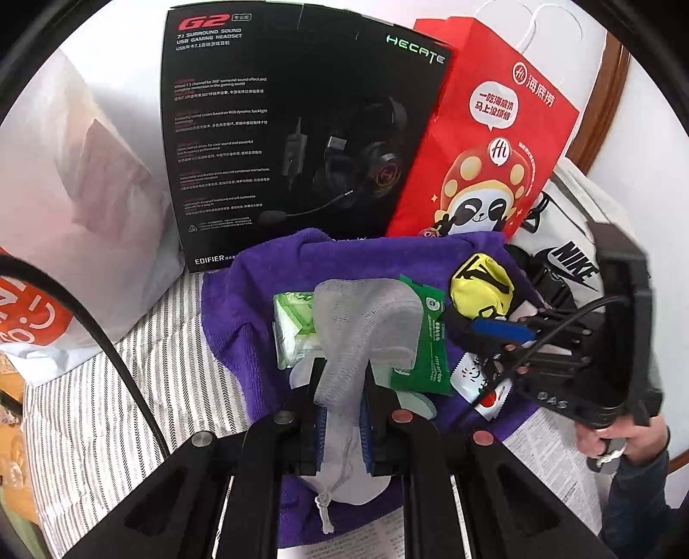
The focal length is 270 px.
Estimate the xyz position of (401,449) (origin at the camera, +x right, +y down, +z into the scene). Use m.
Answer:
(0.019, 0.046, 0.069)

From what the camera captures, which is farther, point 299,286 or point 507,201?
point 507,201

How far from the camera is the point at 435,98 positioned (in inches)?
6.40

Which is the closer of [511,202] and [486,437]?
[486,437]

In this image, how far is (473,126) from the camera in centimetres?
19.0

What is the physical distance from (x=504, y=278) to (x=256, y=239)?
0.285 m

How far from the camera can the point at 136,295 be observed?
17.0 cm

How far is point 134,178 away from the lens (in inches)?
5.32

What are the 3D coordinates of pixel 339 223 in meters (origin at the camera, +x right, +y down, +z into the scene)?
(-0.001, -0.072, 0.246)

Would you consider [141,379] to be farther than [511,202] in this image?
No

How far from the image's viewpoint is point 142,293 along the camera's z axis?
0.177 meters

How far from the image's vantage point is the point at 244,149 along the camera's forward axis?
0.157 meters

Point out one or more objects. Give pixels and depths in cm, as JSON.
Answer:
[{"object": "grey sock", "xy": [367, 317], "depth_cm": 10.7}]

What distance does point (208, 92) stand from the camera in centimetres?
11.2

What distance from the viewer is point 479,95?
0.162 metres

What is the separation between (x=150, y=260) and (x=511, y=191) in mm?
396

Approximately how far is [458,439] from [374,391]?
36 mm

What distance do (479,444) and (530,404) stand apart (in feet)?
0.613
